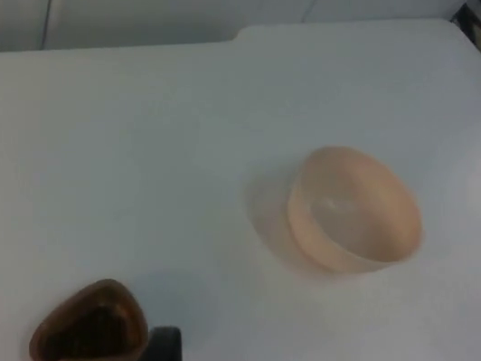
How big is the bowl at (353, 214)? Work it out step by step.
True size ≈ 13.8 cm
Edge pixels: (287, 209), (418, 209)
Size in pixels = 418 − 287 = 131 px
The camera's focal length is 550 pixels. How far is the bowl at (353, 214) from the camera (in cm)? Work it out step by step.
Depth = focal length × true size / size in pixels = 550 × 13.8 / 131 = 57.9 cm
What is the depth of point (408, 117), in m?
0.813
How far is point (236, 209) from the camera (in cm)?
60.1
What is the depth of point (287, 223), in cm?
61.6
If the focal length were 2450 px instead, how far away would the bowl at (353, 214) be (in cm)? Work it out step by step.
Depth = focal length × true size / size in pixels = 2450 × 13.8 / 131 = 258.1 cm
